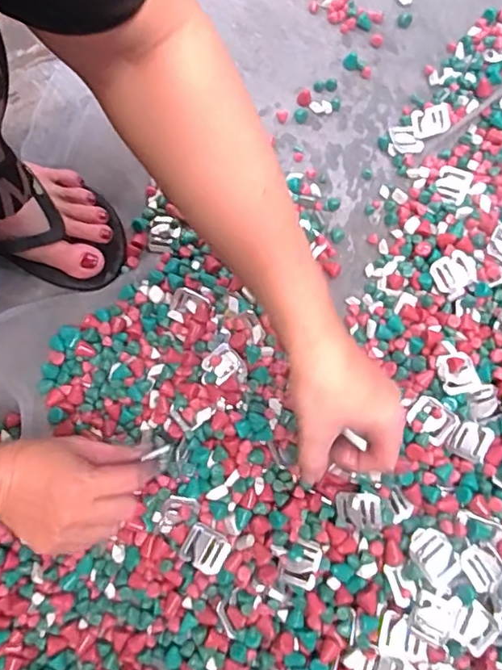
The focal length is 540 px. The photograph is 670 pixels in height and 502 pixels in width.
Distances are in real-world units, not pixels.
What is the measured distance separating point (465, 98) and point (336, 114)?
0.417ft

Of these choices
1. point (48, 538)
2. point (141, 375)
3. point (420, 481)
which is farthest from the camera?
point (141, 375)

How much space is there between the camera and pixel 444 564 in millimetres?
405

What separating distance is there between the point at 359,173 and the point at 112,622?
1.505ft

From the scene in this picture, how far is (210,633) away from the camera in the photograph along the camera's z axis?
435 millimetres

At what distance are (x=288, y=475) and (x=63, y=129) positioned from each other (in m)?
0.388

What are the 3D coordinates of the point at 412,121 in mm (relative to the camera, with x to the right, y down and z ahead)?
(162, -213, 524)

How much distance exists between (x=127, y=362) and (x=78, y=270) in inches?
3.72

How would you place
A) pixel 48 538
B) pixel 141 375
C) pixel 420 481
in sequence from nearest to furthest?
pixel 48 538
pixel 420 481
pixel 141 375

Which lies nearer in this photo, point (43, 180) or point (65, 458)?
point (65, 458)

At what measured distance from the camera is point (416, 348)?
0.473m

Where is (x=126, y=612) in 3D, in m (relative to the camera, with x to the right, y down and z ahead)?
(-0.103, 0.231, 0.464)

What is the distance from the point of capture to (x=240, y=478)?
44.3 centimetres

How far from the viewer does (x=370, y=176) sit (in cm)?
51.7

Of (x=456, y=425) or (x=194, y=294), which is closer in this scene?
(x=456, y=425)

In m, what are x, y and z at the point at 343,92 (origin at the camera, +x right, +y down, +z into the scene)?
(0.093, -0.243, 0.529)

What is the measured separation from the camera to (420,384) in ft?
1.491

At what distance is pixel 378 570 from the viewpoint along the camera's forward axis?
1.378 ft

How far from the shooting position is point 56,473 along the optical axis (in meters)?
0.386

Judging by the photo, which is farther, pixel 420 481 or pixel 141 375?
pixel 141 375

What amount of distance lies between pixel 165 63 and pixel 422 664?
1.454 feet

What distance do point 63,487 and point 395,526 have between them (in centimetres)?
25.1

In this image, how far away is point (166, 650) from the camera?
0.449 m
